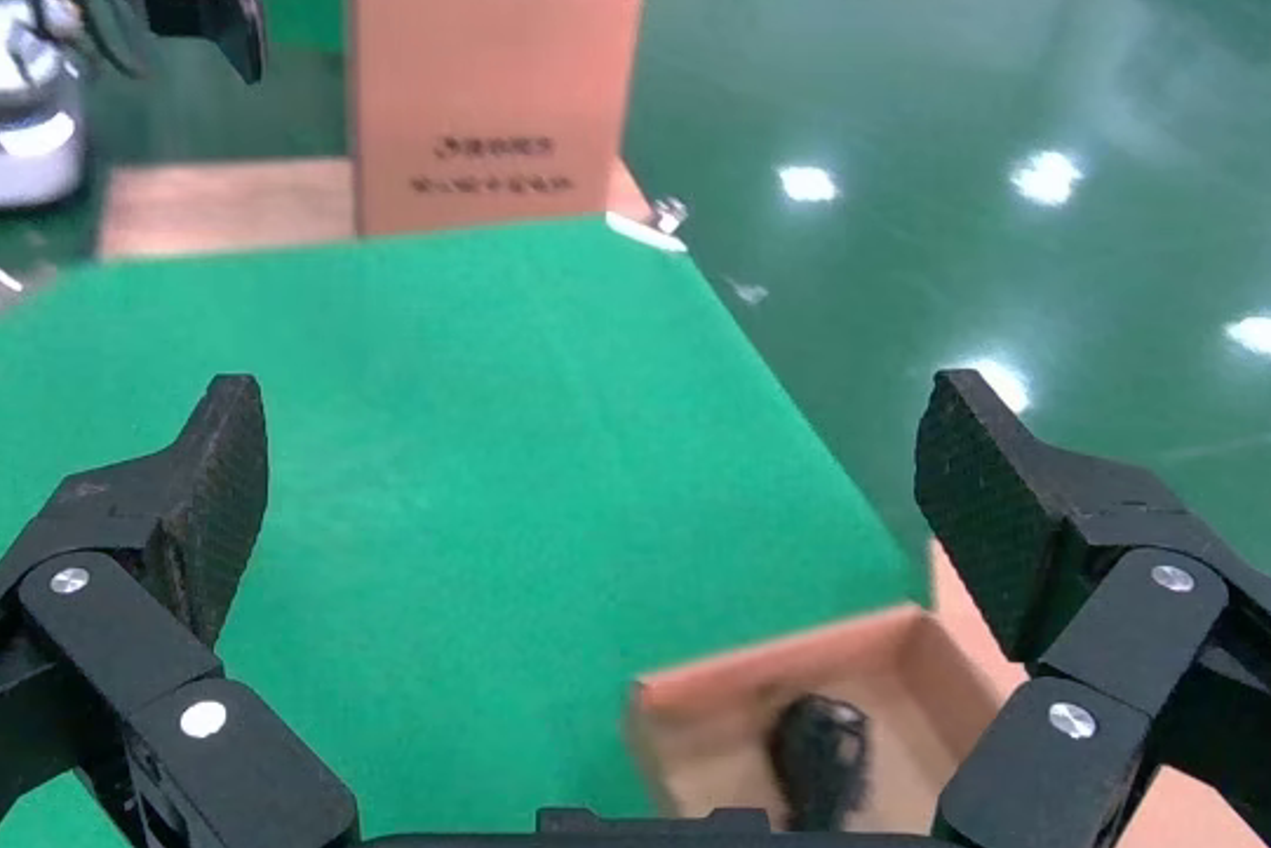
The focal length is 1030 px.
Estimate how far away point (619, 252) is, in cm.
89.7
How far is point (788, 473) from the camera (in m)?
0.71
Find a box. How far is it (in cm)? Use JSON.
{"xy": [494, 8], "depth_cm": 136.1}
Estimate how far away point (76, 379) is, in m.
0.72
